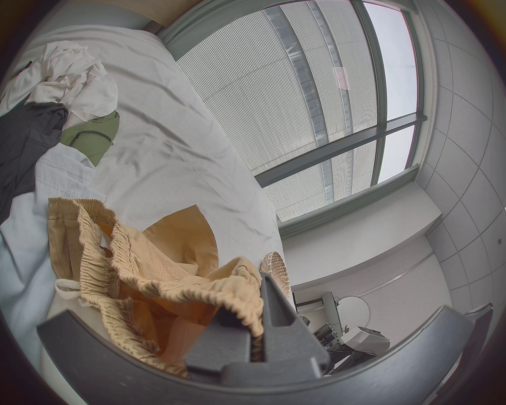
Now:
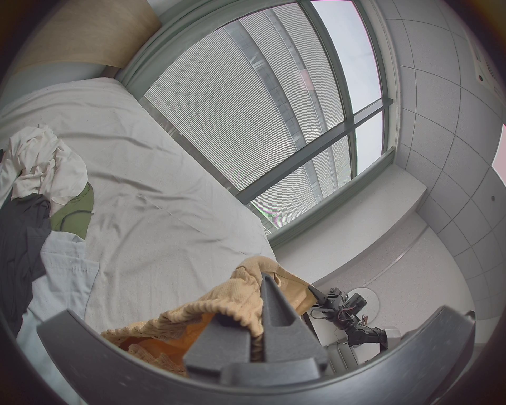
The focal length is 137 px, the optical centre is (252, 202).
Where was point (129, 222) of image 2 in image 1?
[151, 164]
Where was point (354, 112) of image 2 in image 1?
[388, 119]
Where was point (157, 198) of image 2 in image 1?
[184, 151]
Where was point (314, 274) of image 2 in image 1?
[312, 273]
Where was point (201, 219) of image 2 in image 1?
[223, 185]
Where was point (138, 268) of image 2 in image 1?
[151, 214]
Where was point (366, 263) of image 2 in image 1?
[366, 274]
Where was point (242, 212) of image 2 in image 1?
[259, 193]
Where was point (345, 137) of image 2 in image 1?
[373, 142]
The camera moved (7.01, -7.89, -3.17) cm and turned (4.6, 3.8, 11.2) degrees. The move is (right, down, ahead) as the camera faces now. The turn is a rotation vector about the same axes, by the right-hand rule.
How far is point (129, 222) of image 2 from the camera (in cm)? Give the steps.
In image 1: (151, 164)
Lens distortion: too large to triangulate
Depth by eye ≈ 31.0 cm
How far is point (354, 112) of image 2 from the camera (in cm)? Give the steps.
In image 1: (388, 119)
Lens distortion: too large to triangulate
Depth by eye ≈ 126.8 cm
